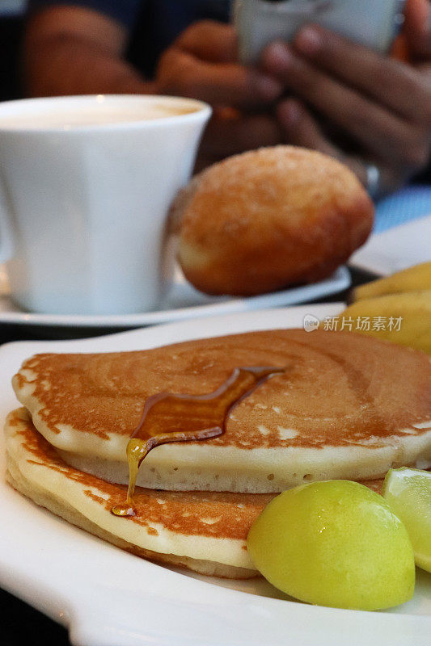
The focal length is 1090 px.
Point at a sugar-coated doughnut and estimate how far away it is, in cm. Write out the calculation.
Location: (270, 220)
Edge pixels: (179, 243), (369, 198)
Apparent size = √((369 − 179)² + (243 − 198)²) = 195 px
Actual size ≈ 7.6 cm
Distance from the camera = focal length × actual size ÷ apparent size = 1090 × 7.6 ÷ 195 = 42.5 cm
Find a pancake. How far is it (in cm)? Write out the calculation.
Location: (157, 512)
Edge pixels: (8, 460), (257, 573)
Apparent size = √((257 − 8)² + (573 − 460)²) = 273 px
Actual size ≈ 7.3 cm
Distance from the camera = focal length × actual size ÷ apparent size = 1090 × 7.3 ÷ 273 = 29.1 cm
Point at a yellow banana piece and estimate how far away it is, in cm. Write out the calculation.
Location: (392, 319)
Edge pixels: (323, 323), (430, 320)
Apparent size = √((430 − 323)² + (323 − 320)²) = 107 px
Actual size ≈ 3.7 cm
Distance from the camera = focal length × actual size ÷ apparent size = 1090 × 3.7 ÷ 107 = 37.7 cm
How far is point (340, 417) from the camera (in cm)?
30.9
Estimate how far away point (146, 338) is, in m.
0.383
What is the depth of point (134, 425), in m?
0.299
